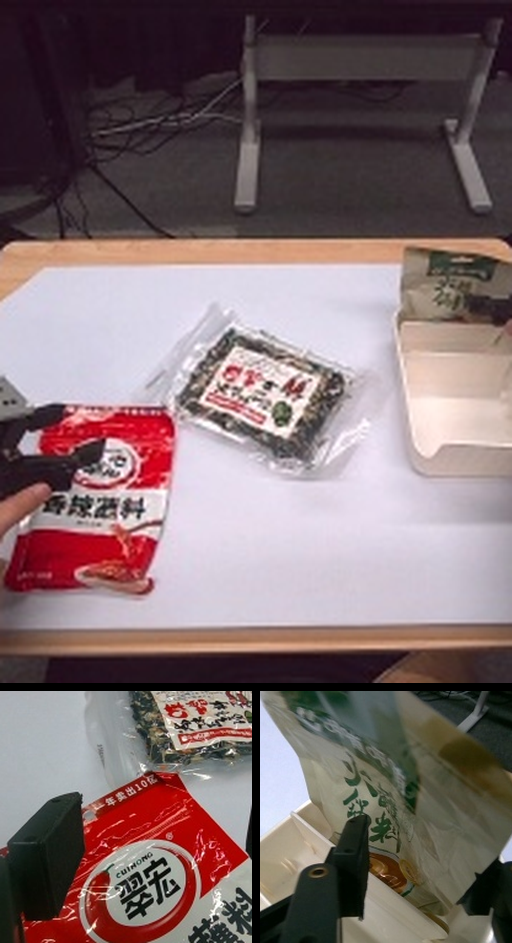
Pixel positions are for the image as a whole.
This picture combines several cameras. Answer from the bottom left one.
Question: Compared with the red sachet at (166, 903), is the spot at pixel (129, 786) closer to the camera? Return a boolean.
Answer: false

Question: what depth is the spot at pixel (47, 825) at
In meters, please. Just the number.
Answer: 0.083

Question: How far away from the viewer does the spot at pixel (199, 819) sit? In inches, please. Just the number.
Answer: 8.1

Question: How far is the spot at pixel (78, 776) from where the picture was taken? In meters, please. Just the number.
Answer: 0.240

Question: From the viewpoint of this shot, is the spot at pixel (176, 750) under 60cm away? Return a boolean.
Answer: true

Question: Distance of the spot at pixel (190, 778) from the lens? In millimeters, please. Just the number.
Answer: 232

